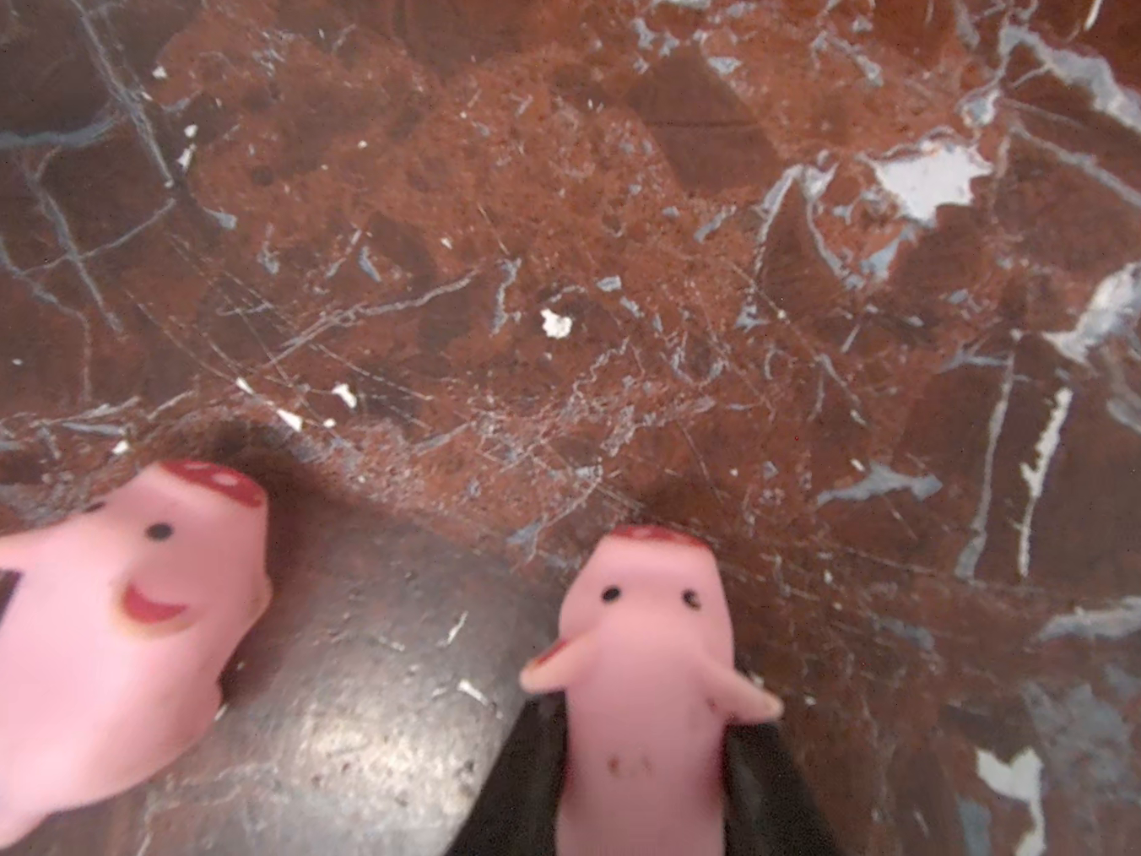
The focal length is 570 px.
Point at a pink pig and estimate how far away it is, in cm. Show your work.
Position in the image: (142, 593)
Edge pixels: (59, 524), (162, 767)
Size in pixels = √((162 − 59)² + (767 − 524)²) = 264 px
Real size ≈ 3.9 cm
Depth = focal length × real size / size in pixels = 570 × 3.9 / 264 = 8.4 cm
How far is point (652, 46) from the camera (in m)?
0.12
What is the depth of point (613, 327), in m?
0.11
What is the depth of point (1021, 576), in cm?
10.0
